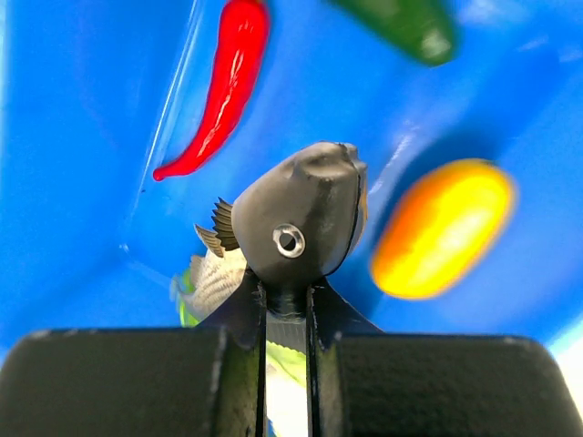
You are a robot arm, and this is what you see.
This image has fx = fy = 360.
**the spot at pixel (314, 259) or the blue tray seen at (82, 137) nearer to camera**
The spot at pixel (314, 259).

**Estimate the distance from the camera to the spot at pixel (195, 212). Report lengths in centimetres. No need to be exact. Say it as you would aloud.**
Thirty-one centimetres.

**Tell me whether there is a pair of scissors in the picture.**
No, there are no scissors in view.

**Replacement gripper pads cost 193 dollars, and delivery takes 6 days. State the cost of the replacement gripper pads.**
193 dollars

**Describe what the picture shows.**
A black gripper is at a dark grey toy fish above a blue container that holds a red chili pepper, a yellow-orange item and a green item.

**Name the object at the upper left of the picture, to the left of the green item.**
A red chili pepper

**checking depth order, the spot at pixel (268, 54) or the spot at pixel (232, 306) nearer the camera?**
The spot at pixel (232, 306).

